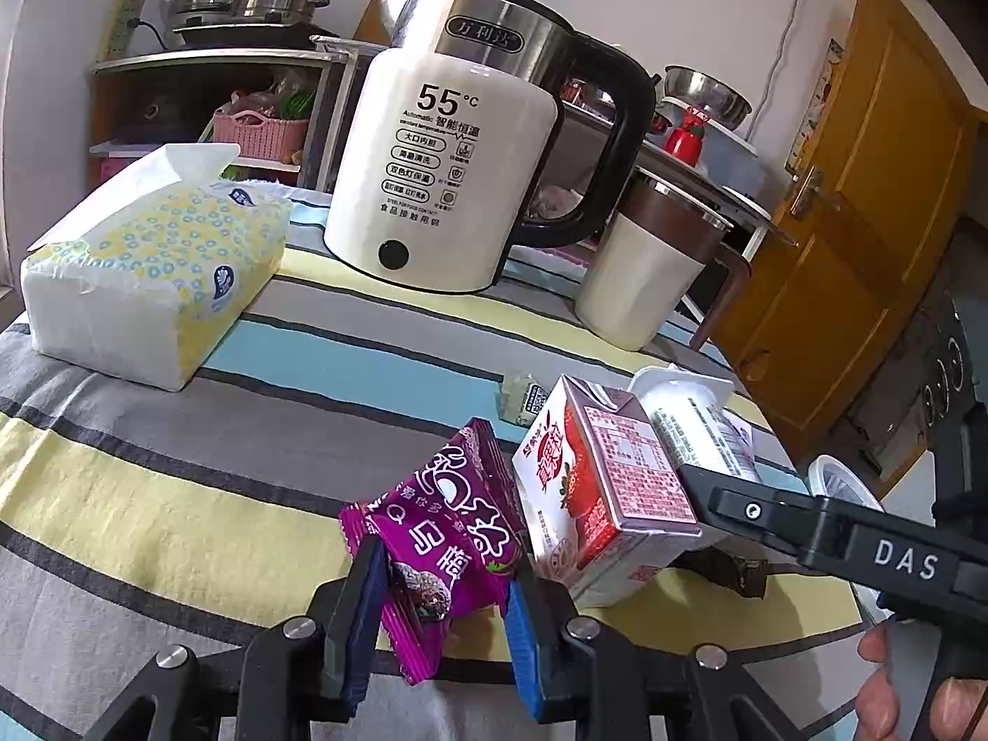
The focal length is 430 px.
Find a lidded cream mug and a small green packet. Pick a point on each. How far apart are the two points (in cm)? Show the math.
Lidded cream mug: pixel (646, 272), depth ≈ 27.6 cm
Small green packet: pixel (523, 395), depth ≈ 20.6 cm
Difference in the image plane ≈ 14.8 cm
Depth difference = 27.6 − 20.6 = 7.0 cm
Distance = √(difference in the image plane² + depth difference²) = √(14.8² + 7.0²) = 16.4 cm
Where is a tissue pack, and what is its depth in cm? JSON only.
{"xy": [161, 272], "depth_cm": 13.2}
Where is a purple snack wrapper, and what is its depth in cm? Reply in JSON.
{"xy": [442, 525], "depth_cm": 10.6}
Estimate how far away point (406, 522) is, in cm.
11.0
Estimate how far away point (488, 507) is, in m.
0.103
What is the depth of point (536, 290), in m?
0.351
